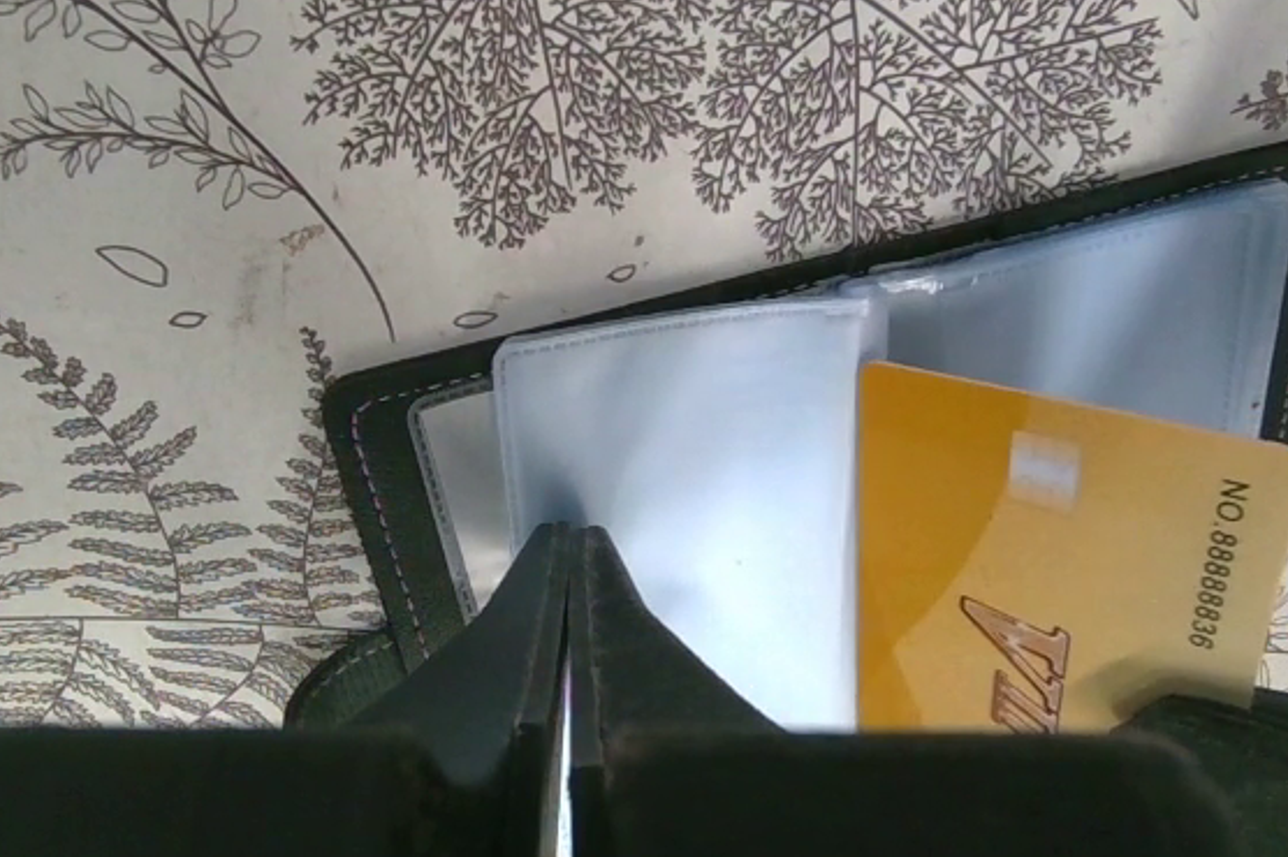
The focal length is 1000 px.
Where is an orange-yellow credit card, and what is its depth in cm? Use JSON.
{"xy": [1076, 526], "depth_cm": 12.8}
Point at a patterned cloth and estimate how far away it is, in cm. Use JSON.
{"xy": [388, 103], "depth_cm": 12.3}
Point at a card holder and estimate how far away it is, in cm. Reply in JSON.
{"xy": [1219, 272], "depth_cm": 15.5}
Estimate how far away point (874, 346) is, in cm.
14.4
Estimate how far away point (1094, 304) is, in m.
0.152
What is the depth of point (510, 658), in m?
0.094
